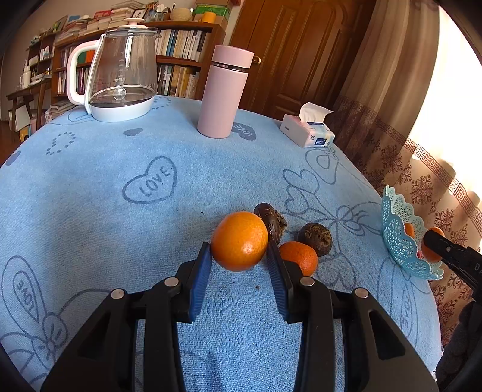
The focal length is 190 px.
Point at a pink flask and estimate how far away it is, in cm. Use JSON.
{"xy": [231, 63], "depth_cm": 21.9}
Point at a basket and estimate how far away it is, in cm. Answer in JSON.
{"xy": [395, 241], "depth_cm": 19.1}
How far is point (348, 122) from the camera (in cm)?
80.9
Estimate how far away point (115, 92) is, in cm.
22.9
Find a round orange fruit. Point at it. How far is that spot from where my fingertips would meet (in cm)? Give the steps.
Where the fingertips would meet: pixel (238, 247), depth ≈ 13.1 cm
Round orange fruit: pixel (240, 238), depth ≈ 10.6 cm
Ahead = object depth − fingertip depth = 10.6 − 13.1 = -2.5 cm
Right of the fingertips ≈ 0.1 cm
Down from the fingertips ≈ -1.2 cm
Distance = √(ahead² + right² + down²) = √((-2.5)² + 0.1² + (-1.2)²) = 2.8 cm
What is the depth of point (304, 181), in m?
0.28
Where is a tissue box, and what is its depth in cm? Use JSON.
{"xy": [307, 135], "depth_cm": 37.7}
